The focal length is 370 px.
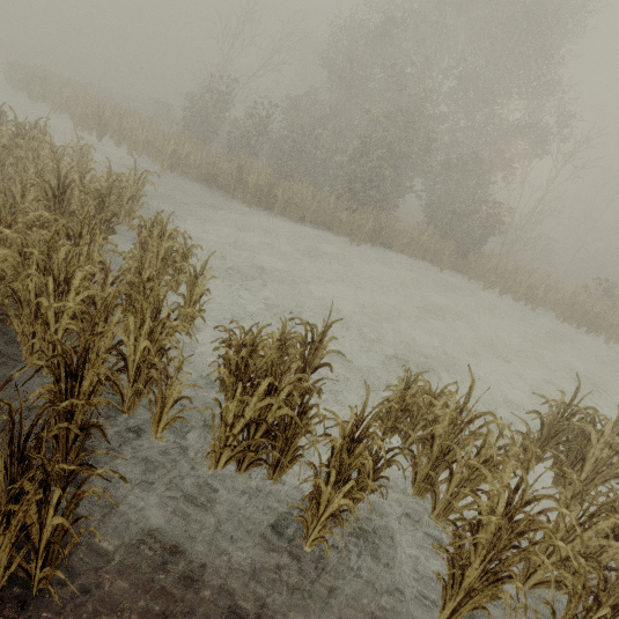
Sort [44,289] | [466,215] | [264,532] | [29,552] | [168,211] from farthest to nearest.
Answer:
[466,215]
[168,211]
[44,289]
[264,532]
[29,552]

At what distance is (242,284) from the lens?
9.76m

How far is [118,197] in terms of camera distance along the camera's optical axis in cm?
953

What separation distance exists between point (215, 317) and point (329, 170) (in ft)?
73.5

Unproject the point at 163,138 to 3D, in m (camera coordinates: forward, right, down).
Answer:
(17.69, -7.05, -8.28)

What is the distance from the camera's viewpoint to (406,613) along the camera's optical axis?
376 cm

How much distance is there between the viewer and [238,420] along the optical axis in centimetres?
424

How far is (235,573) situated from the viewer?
3529 millimetres

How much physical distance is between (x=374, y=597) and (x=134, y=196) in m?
10.3

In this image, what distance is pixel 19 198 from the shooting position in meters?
6.32

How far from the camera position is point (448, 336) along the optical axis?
12.0 metres

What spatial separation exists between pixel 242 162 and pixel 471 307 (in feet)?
43.1

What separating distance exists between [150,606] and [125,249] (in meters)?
7.88

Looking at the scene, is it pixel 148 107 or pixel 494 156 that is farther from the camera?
pixel 148 107

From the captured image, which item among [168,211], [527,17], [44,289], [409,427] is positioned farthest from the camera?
[527,17]

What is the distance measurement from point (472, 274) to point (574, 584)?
18831 mm

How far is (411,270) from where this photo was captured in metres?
18.6

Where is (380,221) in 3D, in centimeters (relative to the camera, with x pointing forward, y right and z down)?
(1953, 370, -464)

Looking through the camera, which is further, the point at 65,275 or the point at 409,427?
the point at 409,427

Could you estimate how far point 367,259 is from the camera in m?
17.3

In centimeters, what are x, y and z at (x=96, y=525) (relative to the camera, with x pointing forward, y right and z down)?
(344, -200, 202)

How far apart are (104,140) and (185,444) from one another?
22.6 metres

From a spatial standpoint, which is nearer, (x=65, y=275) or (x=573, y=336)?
(x=65, y=275)
